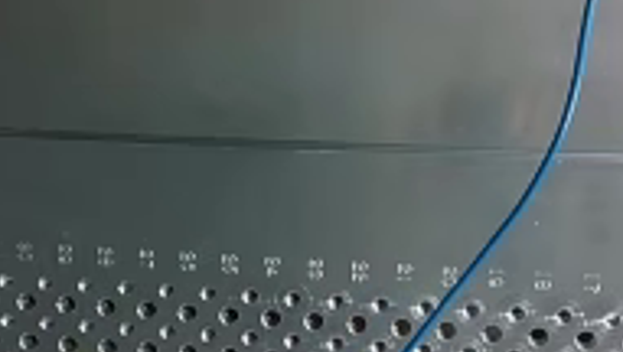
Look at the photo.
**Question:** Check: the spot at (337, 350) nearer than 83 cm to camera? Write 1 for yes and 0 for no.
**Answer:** 1

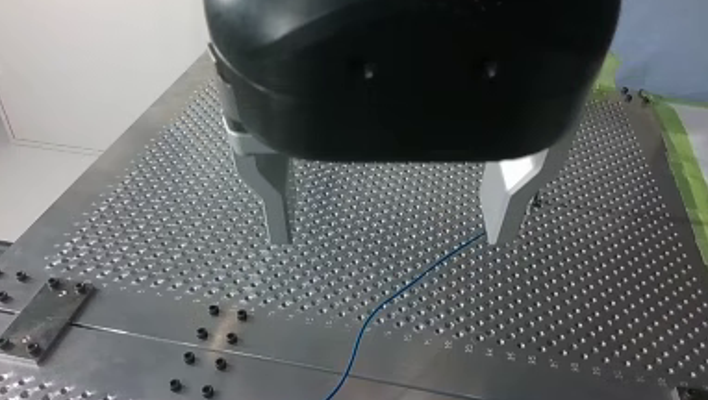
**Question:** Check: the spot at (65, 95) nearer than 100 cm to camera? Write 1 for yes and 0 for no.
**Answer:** 0

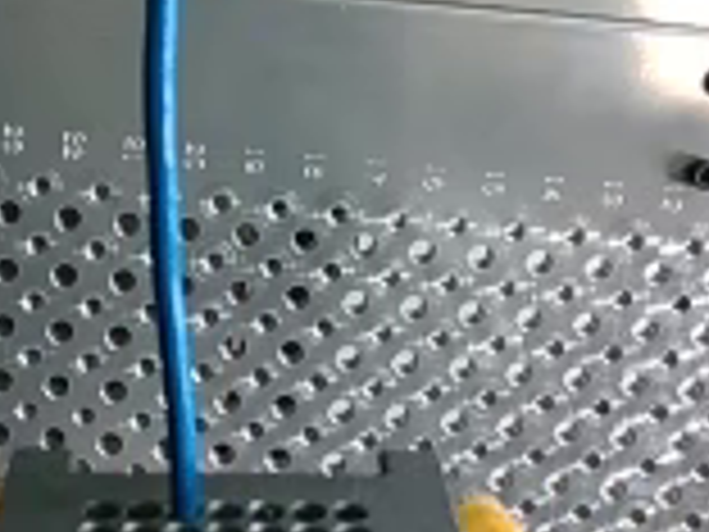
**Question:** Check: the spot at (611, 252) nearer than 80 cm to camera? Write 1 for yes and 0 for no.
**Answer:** 1

